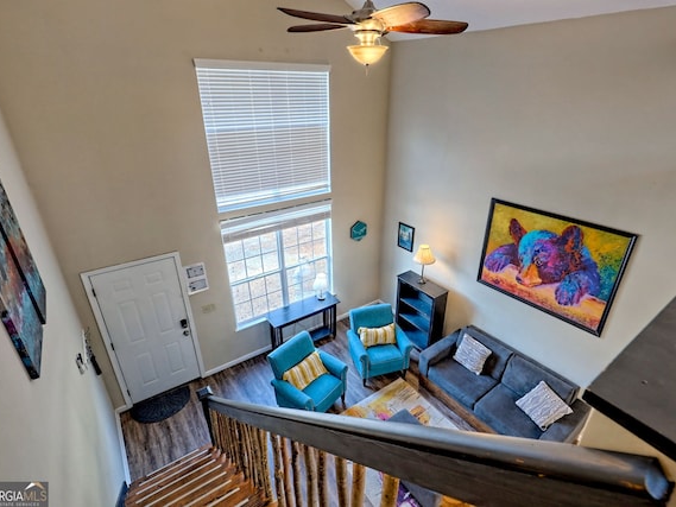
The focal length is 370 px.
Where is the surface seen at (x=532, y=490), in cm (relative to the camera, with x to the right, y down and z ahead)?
(26, 31, 49)

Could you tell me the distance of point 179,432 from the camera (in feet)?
15.4

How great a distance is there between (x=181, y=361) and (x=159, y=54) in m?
3.76

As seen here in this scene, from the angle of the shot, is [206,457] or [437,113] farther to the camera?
[437,113]

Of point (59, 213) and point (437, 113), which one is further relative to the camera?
point (437, 113)

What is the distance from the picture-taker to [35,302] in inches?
98.9

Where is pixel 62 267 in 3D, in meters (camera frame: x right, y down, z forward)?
(-2.87, 0.15, 4.03)

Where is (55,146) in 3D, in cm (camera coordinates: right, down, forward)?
(-266, -101, 365)

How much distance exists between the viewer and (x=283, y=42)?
14.6ft

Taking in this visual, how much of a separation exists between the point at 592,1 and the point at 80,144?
482 centimetres

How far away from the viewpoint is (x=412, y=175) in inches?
218

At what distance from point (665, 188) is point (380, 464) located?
380cm

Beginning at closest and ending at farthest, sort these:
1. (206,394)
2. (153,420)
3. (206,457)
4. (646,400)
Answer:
1. (646,400)
2. (206,394)
3. (206,457)
4. (153,420)

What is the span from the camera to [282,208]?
17.1 ft

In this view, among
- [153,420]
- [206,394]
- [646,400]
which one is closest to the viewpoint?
[646,400]

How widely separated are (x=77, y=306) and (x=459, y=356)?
4.66 metres

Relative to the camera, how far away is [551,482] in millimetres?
465

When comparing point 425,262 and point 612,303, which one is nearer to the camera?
point 612,303

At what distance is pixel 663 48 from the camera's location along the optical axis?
2.94m

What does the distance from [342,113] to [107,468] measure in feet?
15.5

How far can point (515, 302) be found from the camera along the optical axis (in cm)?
462

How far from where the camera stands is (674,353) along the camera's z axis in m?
0.53

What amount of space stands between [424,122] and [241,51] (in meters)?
2.49
